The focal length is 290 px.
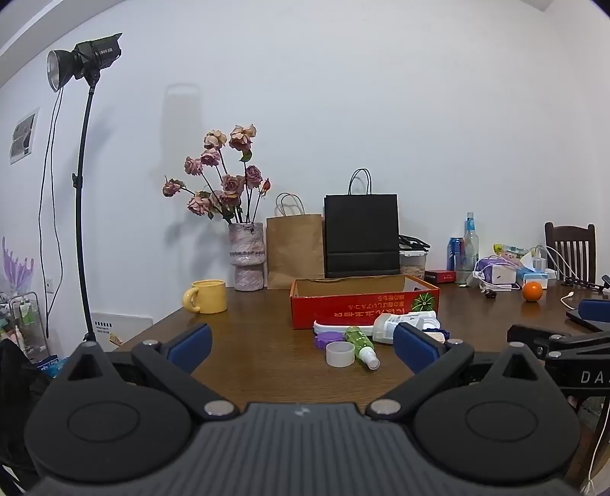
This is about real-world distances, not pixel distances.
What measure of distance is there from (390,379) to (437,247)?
2.731ft

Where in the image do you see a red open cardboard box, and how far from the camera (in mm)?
[363, 305], 579 mm

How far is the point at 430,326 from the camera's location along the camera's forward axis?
0.50 metres

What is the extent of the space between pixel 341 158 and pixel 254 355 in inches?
32.57

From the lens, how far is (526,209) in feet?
3.30

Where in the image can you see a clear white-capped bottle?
[384, 329]

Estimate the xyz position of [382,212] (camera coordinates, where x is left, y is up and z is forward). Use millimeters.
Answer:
(-272, 146, 946)

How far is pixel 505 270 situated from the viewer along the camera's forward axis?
755 millimetres

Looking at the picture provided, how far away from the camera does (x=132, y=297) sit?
3.755ft

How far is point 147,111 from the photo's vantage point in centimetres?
106.9

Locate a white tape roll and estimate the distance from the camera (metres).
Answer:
(340, 353), 0.407 metres

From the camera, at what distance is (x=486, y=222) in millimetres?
1026

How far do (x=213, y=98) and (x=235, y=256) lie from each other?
0.70 metres

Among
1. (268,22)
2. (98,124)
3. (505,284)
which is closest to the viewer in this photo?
(505,284)

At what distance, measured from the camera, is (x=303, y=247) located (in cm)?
101.3

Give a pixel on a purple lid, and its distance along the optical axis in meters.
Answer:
(327, 338), 0.486 meters

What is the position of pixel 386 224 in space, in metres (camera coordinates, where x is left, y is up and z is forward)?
(-0.285, 0.105, 0.947)

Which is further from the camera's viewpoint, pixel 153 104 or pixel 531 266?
pixel 153 104

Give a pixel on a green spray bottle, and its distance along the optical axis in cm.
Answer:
(362,346), 42.4 cm

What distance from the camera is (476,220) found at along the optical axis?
1.03m

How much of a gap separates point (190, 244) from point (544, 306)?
126.0 cm
